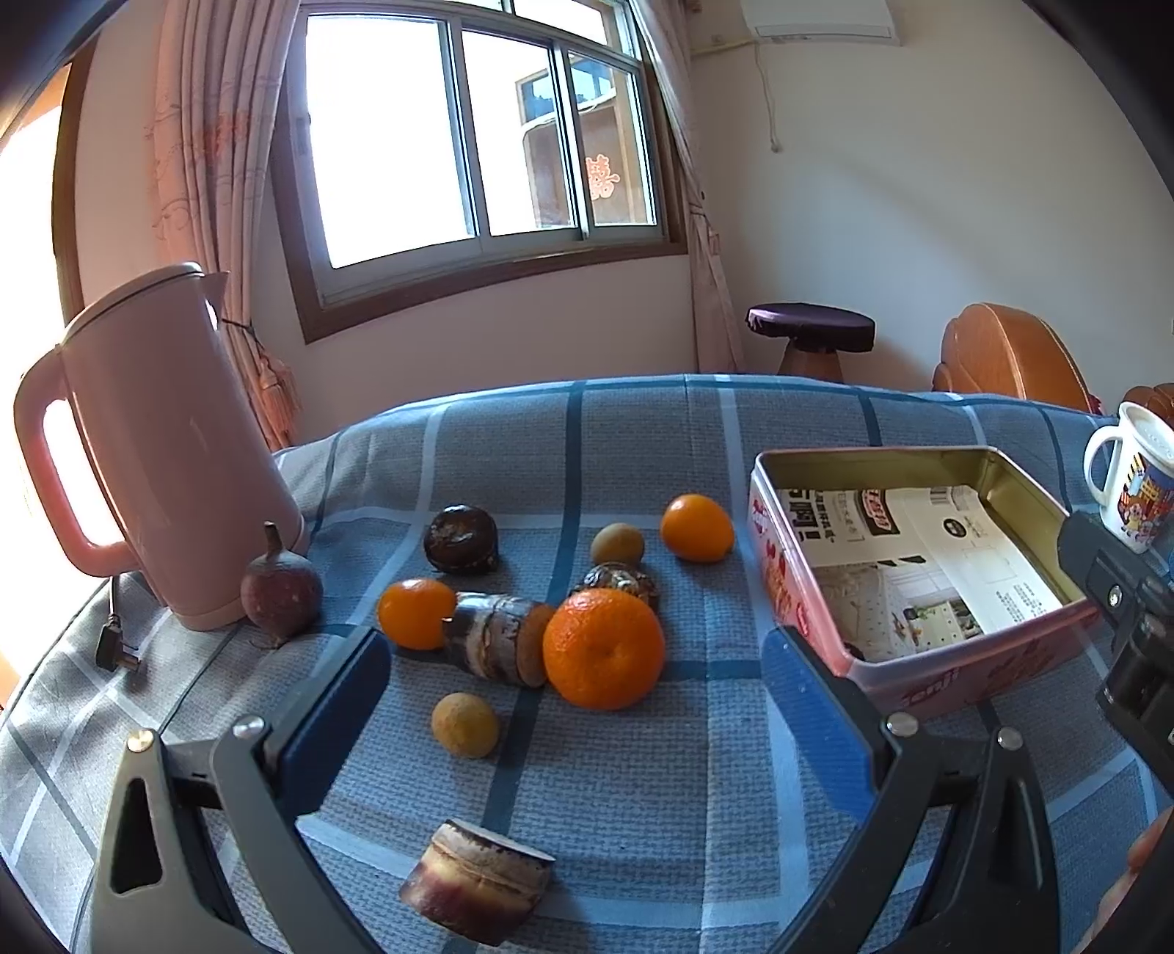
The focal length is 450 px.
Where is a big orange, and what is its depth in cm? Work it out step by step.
Location: (601, 641)
Edges: (543, 649), (665, 649)
Span in the image = 665 - 543 = 122 px
Physical span ~ 4.6 cm
Distance = focal length * physical span / span in the image = 450 * 4.6 / 122 = 17.0 cm
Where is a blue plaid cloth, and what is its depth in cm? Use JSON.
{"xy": [682, 816], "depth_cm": 12.4}
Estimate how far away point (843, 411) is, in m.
0.265
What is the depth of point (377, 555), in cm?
26.8
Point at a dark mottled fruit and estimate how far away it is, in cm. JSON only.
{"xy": [462, 534], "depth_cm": 24.7}
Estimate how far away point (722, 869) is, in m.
0.104
